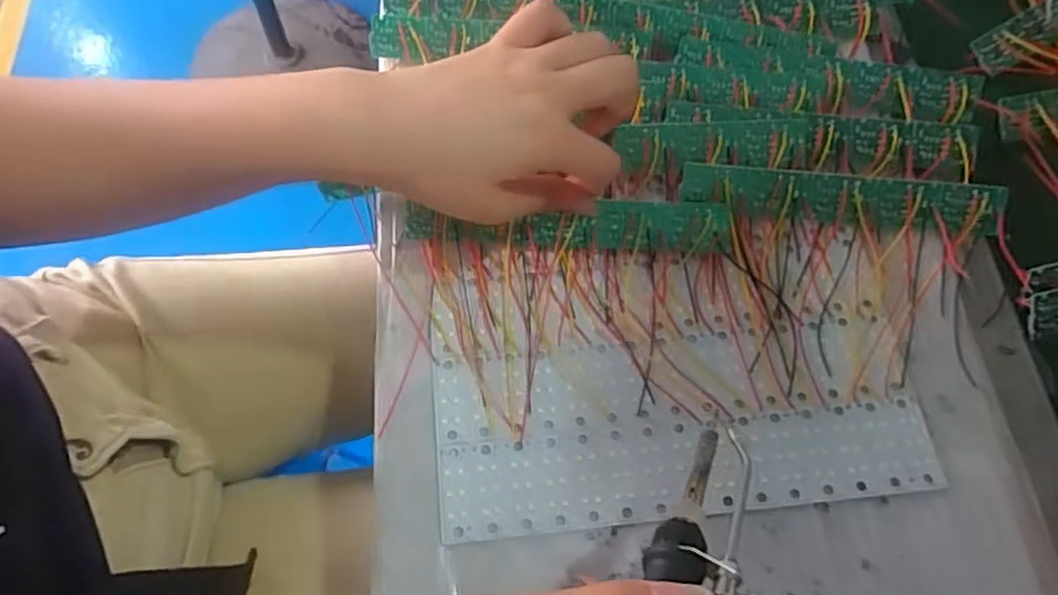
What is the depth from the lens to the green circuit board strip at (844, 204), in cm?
38.1
